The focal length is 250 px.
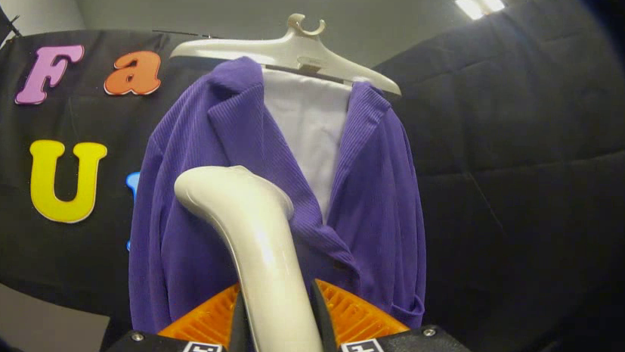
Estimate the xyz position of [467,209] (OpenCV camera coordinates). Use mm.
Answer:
(475, 113, 642)

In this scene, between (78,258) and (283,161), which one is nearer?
(283,161)

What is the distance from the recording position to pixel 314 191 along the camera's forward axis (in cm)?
27.0

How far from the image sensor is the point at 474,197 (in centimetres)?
62.8

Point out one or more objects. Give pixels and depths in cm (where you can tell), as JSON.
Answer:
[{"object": "booth wall", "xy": [529, 144]}, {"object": "purple garment", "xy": [379, 210], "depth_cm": 28.1}, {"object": "white garment steamer", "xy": [261, 272], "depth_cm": 10.8}, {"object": "hanger", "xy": [296, 53]}]

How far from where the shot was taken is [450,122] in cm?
70.9

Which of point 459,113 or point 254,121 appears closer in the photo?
point 254,121

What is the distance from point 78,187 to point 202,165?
2.373ft

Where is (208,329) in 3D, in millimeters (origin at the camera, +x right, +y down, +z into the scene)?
(-40, 73, 77)

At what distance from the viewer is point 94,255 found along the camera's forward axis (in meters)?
0.517

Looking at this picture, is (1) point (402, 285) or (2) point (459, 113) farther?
(2) point (459, 113)

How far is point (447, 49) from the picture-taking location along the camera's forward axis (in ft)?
2.232

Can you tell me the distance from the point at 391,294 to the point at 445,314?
0.614 meters

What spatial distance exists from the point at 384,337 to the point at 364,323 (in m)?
0.021

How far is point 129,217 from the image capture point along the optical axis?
24.30 inches

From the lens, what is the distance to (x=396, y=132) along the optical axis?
0.336 metres

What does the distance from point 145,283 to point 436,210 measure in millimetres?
798

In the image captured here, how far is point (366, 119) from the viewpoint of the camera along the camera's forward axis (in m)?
0.292
